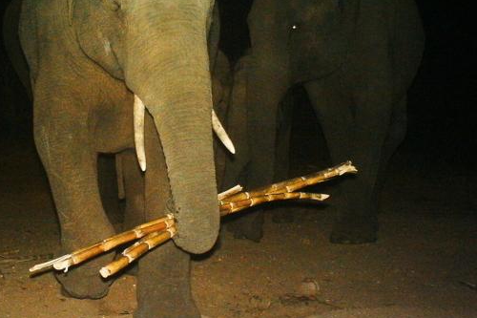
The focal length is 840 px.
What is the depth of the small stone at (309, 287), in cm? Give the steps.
Opposite edges: (298, 288), (320, 288)
Physical span: about 15.3 cm
Span in the image = 320 - 298 = 22 px
Depth = focal length * physical span / span in the image = 840 * 15.3 / 22 = 584.2 cm
